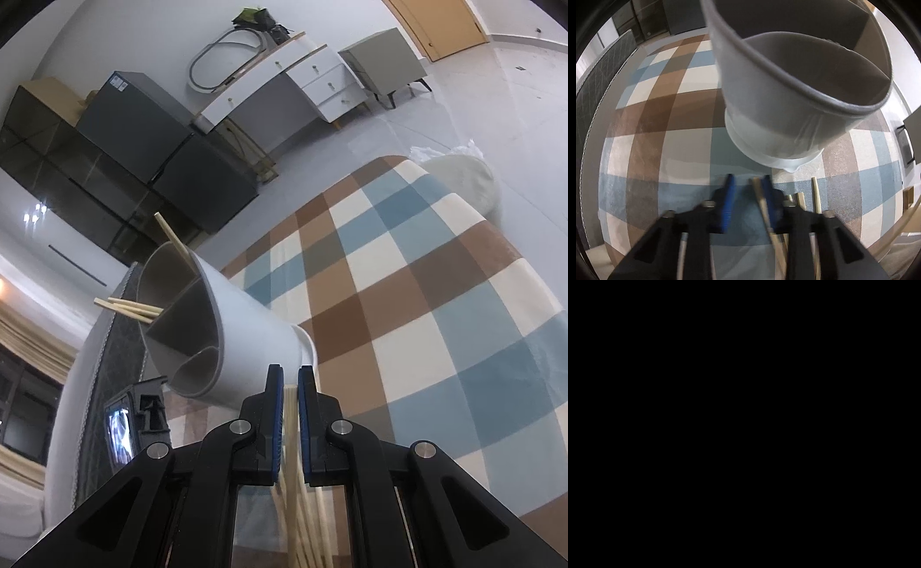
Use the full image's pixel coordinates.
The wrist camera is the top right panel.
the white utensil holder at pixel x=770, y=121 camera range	56 millimetres.
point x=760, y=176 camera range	129 millimetres.
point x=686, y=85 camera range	173 millimetres.
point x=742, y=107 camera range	60 millimetres.
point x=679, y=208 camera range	114 millimetres.
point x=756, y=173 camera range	131 millimetres.
